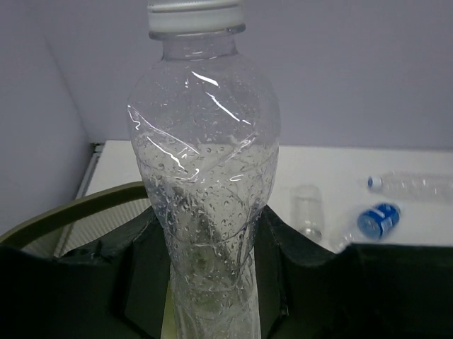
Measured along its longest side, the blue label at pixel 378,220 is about 3.6 inches.
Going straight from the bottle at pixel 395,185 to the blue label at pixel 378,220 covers 7.1 inches.
